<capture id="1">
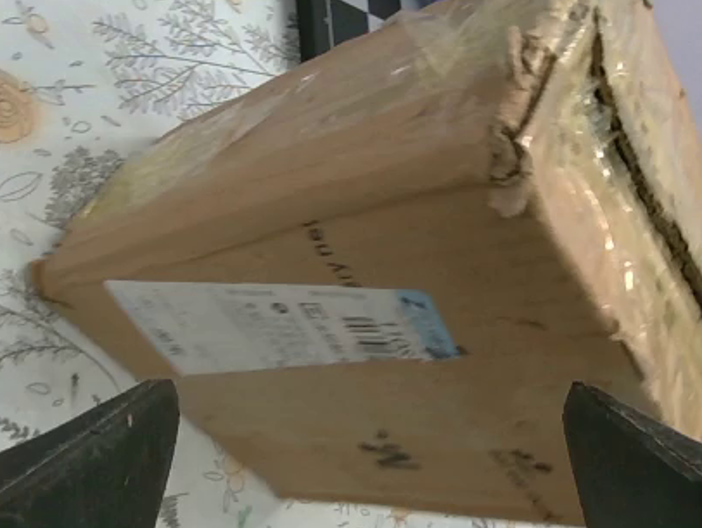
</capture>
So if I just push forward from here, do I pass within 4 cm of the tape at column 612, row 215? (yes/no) No.
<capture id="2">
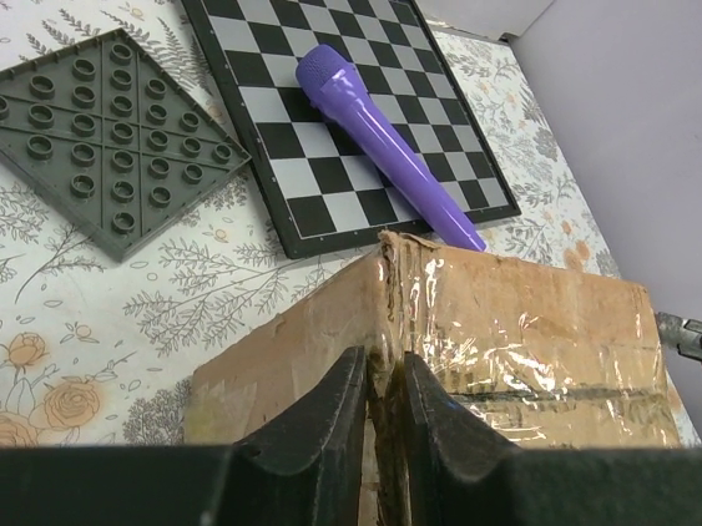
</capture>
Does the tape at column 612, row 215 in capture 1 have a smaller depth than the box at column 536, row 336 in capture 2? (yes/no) Yes.
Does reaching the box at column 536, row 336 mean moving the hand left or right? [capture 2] right
